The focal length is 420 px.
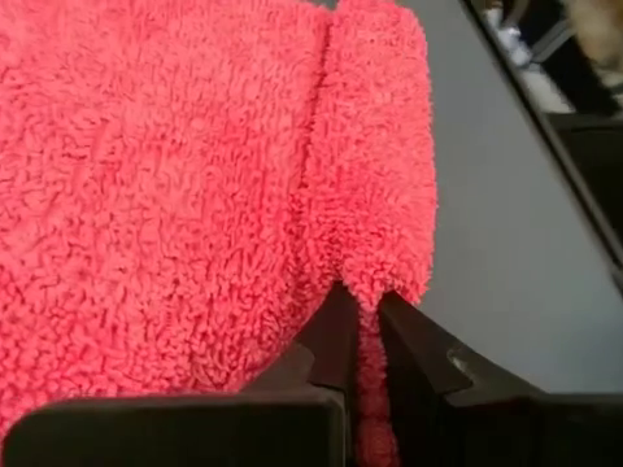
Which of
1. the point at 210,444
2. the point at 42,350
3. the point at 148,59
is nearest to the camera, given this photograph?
the point at 210,444

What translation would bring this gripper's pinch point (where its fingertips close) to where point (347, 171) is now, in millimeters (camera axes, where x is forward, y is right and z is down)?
(7, -4, -37)

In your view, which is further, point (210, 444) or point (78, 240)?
point (78, 240)

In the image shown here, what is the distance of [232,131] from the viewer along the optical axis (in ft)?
0.425

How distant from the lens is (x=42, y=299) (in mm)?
92

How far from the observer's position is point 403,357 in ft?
0.243

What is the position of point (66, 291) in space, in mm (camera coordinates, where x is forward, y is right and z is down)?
(95, -54, 13)

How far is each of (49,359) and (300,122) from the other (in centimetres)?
9.3

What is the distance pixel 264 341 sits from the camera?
102mm

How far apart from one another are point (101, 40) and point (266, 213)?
7.6 centimetres

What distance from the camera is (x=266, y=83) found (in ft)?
0.463

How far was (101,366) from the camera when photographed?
9.0 centimetres

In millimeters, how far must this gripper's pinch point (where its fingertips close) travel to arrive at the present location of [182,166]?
64

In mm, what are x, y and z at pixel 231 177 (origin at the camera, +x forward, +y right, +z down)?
(122, -23, -16)

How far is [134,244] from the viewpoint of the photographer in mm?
104

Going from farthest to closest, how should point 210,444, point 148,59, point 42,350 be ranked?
point 148,59 > point 42,350 > point 210,444

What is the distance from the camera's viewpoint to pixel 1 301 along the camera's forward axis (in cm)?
8.9

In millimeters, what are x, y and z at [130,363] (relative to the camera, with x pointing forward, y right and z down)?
(92, -39, 29)

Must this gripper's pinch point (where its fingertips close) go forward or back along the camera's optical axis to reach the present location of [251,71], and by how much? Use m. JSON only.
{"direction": "forward", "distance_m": 0.033}

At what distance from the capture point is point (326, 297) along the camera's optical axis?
9.6 centimetres

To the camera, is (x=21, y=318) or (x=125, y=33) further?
(x=125, y=33)

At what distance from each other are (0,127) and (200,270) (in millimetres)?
61

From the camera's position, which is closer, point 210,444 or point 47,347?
point 210,444

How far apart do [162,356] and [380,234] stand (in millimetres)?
58

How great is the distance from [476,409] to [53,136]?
116mm
